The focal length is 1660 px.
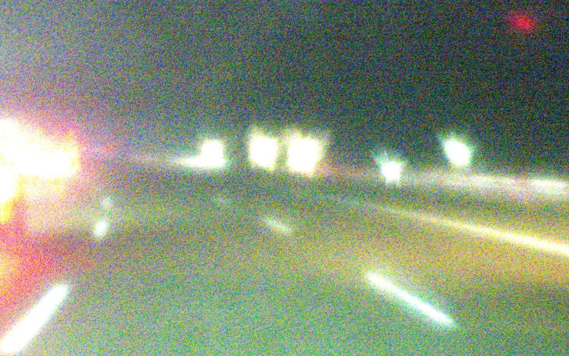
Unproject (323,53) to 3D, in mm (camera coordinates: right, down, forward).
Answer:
(712, -2249, 30313)

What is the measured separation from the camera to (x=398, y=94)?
30.7 m

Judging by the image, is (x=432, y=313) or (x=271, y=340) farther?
(x=432, y=313)

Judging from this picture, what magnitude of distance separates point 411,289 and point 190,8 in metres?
12.9

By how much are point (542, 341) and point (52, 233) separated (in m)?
12.2

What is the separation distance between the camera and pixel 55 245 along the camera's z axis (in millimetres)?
24096

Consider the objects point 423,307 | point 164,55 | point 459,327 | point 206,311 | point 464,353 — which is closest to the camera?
point 464,353

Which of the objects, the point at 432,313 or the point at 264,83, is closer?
the point at 432,313

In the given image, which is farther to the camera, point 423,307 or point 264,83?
point 264,83

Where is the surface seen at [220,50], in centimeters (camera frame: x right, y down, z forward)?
(-115, -231, 3015)

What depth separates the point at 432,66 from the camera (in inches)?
1188

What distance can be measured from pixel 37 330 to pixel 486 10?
58.0 feet

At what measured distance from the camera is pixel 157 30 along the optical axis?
1179 inches

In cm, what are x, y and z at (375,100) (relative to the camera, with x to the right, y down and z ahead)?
(167, -142, 3061)

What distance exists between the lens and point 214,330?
14332mm

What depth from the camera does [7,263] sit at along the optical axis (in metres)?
23.9

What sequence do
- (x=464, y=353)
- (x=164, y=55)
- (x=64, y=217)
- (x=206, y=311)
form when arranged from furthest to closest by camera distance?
1. (x=164, y=55)
2. (x=64, y=217)
3. (x=206, y=311)
4. (x=464, y=353)

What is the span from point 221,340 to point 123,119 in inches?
667

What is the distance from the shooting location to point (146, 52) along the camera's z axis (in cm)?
3006

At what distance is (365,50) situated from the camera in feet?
99.2

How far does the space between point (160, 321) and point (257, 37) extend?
15603 mm

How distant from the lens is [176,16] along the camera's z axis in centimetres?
3001

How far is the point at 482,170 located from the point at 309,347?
45445mm
